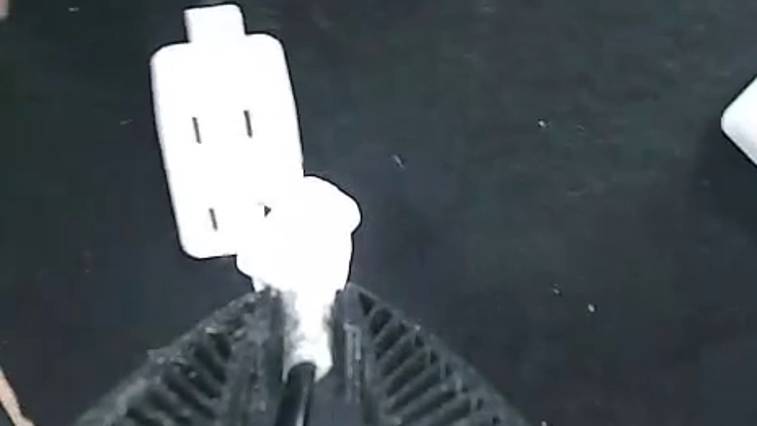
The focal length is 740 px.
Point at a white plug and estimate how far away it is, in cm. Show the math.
Position in the image: (222, 95)
Endpoints: (161, 141), (296, 116)
Apparent size = √((296 - 161)² + (141 - 116)²) = 137 px
True size ≈ 3.0 cm
Depth = focal length · true size / apparent size = 740 · 3.0 / 137 = 16.2 cm
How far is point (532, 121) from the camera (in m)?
0.18
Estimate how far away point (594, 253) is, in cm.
19.2
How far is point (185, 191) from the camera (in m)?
0.17
